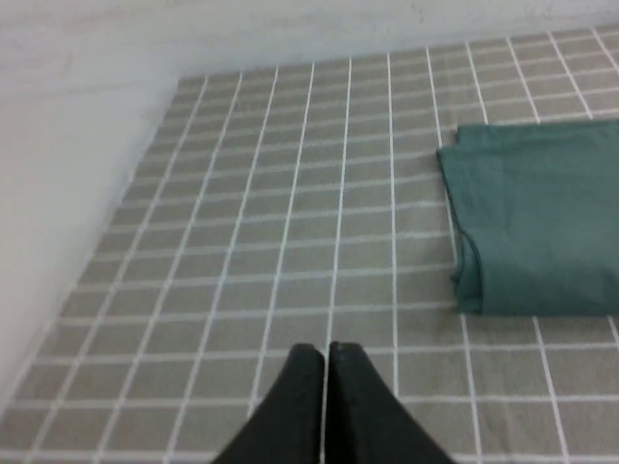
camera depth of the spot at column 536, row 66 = 25 inches
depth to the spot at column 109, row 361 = 17 inches
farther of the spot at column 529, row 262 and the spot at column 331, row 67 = the spot at column 331, row 67
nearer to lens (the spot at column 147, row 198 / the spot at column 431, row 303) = the spot at column 431, row 303
